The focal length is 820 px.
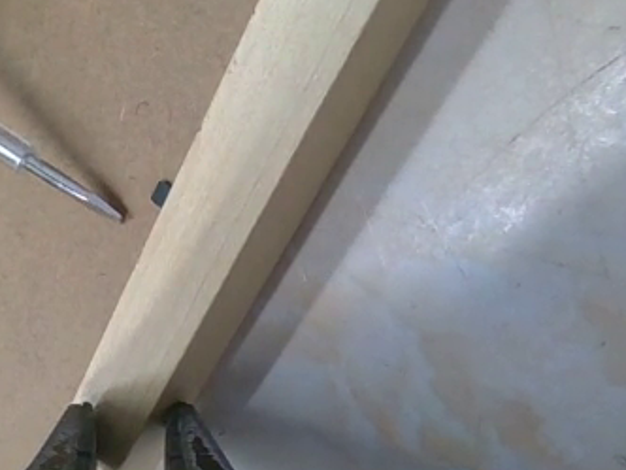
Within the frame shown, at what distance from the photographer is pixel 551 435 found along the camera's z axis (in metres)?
0.117

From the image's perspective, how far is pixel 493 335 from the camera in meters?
0.119

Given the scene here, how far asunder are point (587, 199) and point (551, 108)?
0.040 feet

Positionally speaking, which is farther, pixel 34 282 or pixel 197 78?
pixel 34 282

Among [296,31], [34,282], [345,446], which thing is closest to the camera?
[296,31]

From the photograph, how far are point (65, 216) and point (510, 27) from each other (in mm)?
82

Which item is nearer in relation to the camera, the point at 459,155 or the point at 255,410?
the point at 459,155

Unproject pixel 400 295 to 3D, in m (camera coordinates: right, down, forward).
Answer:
(0.012, 0.009, 0.124)

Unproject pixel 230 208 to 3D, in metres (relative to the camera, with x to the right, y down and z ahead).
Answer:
(-0.013, -0.004, 0.123)

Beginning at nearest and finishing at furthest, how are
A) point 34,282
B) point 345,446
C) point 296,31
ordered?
point 296,31, point 345,446, point 34,282

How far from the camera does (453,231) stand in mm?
118

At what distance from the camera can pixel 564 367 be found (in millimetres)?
114

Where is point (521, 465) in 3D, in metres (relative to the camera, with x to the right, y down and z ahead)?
(0.029, 0.033, 0.120)

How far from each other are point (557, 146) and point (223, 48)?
49 millimetres

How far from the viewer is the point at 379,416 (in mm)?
130

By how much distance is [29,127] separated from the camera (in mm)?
149

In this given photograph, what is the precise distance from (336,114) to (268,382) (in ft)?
0.157

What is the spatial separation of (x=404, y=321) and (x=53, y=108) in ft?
0.239

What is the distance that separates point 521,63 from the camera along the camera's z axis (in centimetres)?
11.0

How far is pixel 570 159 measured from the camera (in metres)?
0.110

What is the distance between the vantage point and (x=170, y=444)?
0.124 meters

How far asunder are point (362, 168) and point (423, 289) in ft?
0.064

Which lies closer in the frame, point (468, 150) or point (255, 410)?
point (468, 150)
